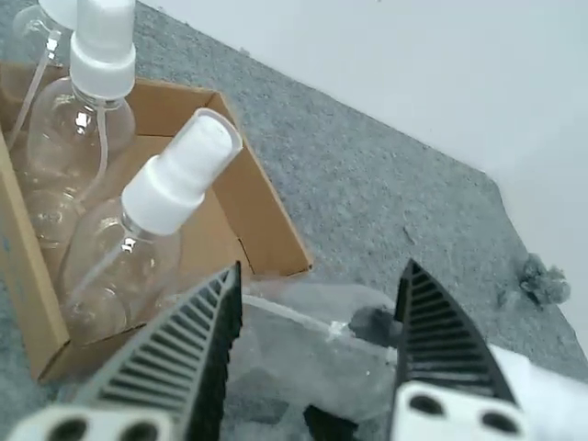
### Please determine how far apart pixel (508,395) and pixel (421,357) are. Give it in mm.
17 mm

### What's the distance to pixel (473,382) from the camera position, in mm?
81 mm

### I'd like the distance from the camera to pixel (495,377). Give it in mm.
82 mm

### Judge whether pixel (409,362) lies more than 150 mm away from the camera. Reply YES or NO.
NO

### Find the depth of pixel (508,395). Give it in mm.
78 mm

### Report the depth value at pixel (421,357). Give it in mm.
88 mm

### I want to know how far pixel (479,382) is from the camera. Give it in mm.
81 mm

